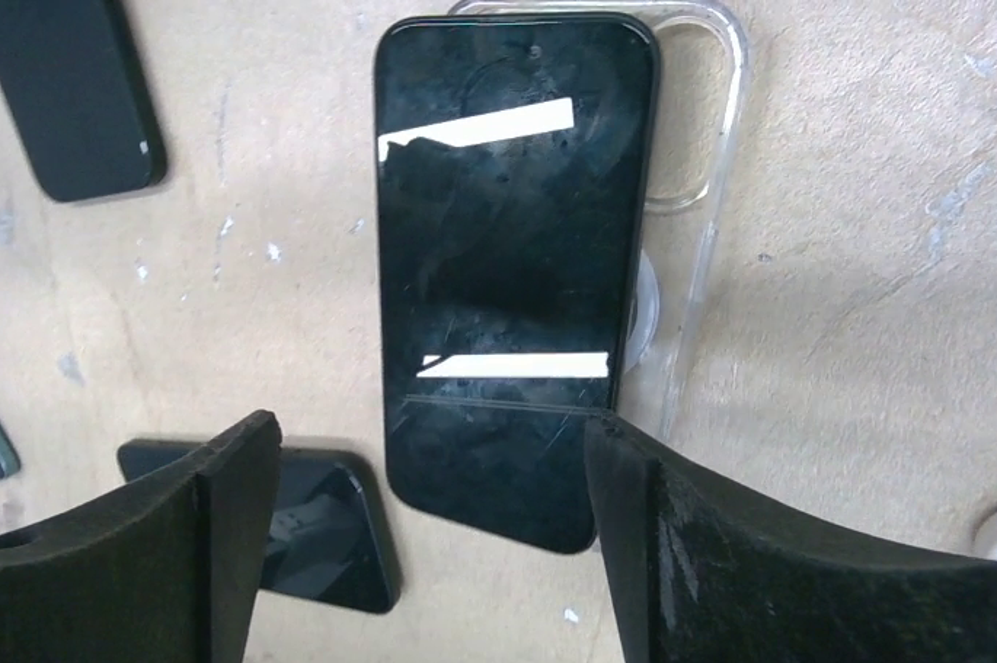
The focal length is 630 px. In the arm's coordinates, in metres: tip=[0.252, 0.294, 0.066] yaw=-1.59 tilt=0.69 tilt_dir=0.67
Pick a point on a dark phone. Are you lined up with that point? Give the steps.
Dark phone: pixel (61, 47)
Going straight down, the gripper lands at: (494, 370)
Offset right in the image ≈ -0.164 m
Offset up in the image ≈ 0.090 m
Image right, in the arm's axes = (cos(yaw), sin(yaw)) = (cos(-1.59), sin(-1.59)) = (-0.019, -1.000)
Image up, in the arm's axes = (-sin(yaw), cos(yaw)) = (1.000, -0.019)
Move = offset right * image right + offset up * image up = -0.164 * (-0.019, -1.000) + 0.090 * (1.000, -0.019) = (0.093, 0.162) m
New position = tip + move = (0.252, 0.294) + (0.093, 0.162) = (0.345, 0.456) m
Distance to move = sqrt(0.093^2 + 0.162^2) = 0.187 m
Lined up (within 0.02 m)? 0.187 >= 0.02, so no
